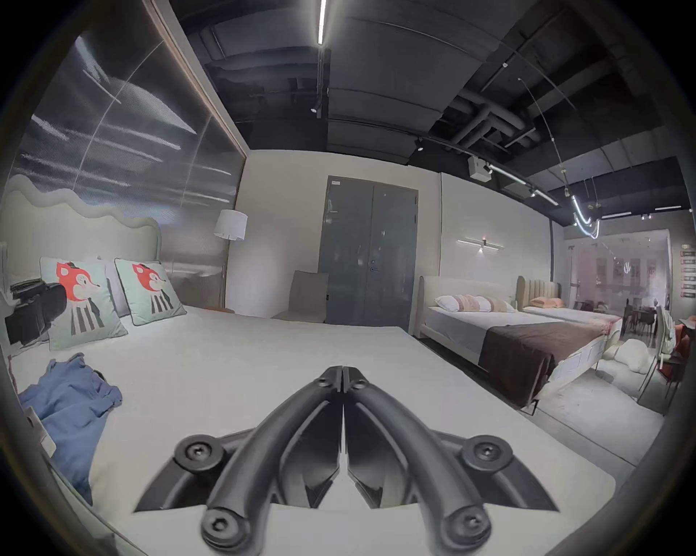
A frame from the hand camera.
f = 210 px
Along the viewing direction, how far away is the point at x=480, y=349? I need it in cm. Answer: 154.1 cm
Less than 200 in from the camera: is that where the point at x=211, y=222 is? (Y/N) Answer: Y
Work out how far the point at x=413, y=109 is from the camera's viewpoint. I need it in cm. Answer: 173.1 cm
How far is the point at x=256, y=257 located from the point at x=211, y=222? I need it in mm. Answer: 815 mm
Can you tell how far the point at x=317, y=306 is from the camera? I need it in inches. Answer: 77.9 in
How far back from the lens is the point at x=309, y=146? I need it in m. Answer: 2.820 m
